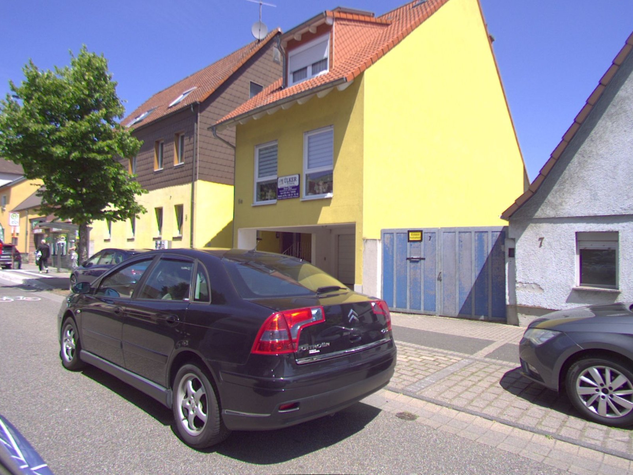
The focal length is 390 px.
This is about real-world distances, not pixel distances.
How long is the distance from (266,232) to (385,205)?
5.40 m

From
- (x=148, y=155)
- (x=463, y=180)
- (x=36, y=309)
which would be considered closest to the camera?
(x=36, y=309)

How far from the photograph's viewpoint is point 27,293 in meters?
13.8

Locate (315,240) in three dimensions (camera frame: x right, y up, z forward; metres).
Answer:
(-0.03, -0.12, 16.63)

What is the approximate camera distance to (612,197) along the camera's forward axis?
271 inches

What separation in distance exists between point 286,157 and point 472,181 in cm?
793

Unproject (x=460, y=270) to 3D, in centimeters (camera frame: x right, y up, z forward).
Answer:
(326, -72, 890)

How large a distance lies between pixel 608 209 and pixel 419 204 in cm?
575

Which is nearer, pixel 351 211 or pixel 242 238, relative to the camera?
pixel 351 211

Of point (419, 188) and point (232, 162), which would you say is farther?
point (232, 162)

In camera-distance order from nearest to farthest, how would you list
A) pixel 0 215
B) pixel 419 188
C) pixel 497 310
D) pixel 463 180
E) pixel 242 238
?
1. pixel 497 310
2. pixel 419 188
3. pixel 242 238
4. pixel 463 180
5. pixel 0 215

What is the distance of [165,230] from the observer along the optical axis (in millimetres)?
17162

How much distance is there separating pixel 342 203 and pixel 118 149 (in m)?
8.82

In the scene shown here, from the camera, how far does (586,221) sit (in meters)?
7.17

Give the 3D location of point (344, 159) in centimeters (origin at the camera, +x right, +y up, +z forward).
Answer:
(76, 203, 1054)

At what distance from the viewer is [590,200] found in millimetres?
7104

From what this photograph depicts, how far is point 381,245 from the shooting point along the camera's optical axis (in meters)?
10.0

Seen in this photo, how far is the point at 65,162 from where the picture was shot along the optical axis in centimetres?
1246

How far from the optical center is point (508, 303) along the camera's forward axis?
328 inches

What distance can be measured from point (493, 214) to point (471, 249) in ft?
31.1

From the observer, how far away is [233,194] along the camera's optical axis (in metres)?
13.9

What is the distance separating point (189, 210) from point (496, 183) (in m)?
13.3

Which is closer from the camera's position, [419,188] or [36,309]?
[36,309]
